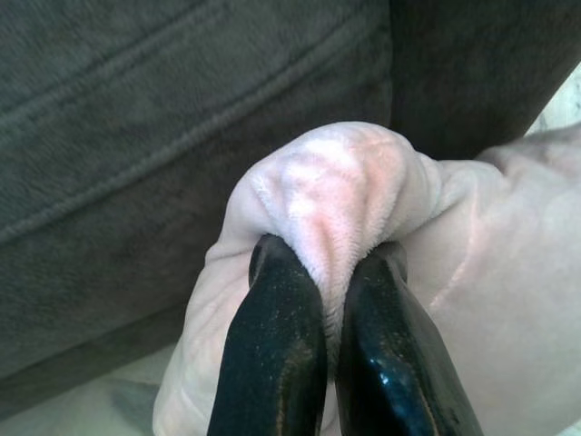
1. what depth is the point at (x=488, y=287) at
12.1 centimetres
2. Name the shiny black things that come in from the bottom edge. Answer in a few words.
Gripper fingers
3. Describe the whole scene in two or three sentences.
Two shiny black gripper fingers reach in from the bottom and pinch a fold of soft, pale pink fabric. Behind it is a dark grey, plush surface with visible seams, which looks like upholstery. A small patch of a lighter surface shows at the right edge.
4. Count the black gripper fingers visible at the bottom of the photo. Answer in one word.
Two
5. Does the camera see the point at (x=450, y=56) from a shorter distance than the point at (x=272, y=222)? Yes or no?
no
